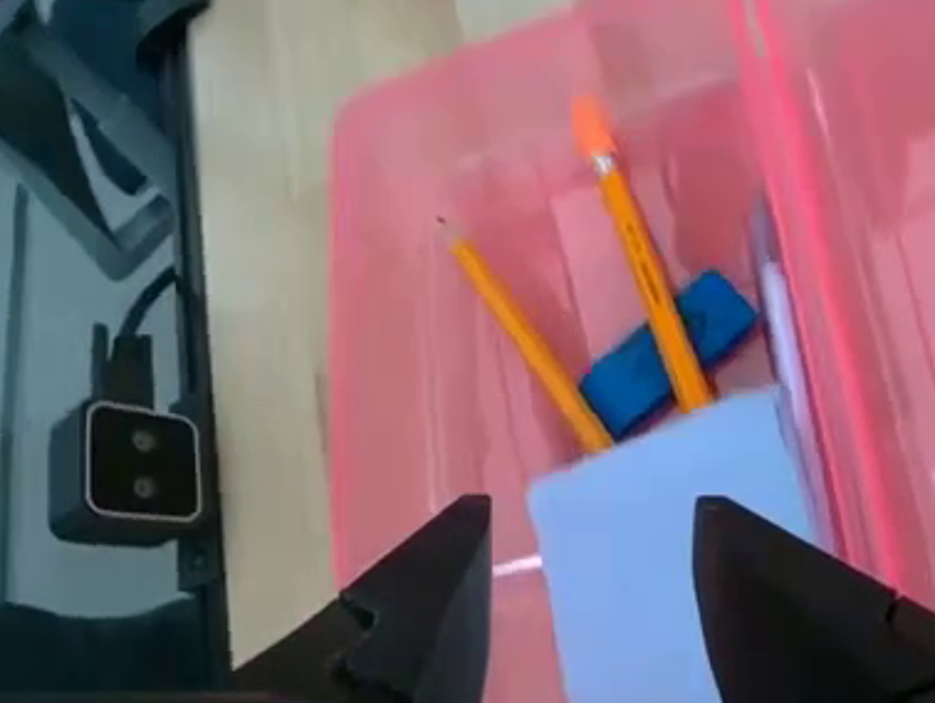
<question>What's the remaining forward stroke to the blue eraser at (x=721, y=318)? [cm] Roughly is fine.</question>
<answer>approximately 11 centimetres</answer>
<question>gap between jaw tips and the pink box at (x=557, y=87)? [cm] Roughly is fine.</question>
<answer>approximately 20 centimetres</answer>
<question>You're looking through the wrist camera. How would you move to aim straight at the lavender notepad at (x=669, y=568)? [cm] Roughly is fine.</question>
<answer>right 2 centimetres; down 5 centimetres</answer>
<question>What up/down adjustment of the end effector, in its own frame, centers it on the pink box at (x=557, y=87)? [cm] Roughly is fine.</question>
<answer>up 6 centimetres</answer>
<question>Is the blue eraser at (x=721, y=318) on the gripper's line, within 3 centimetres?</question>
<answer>no</answer>
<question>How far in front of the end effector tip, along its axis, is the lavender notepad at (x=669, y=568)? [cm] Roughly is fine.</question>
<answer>approximately 6 centimetres</answer>
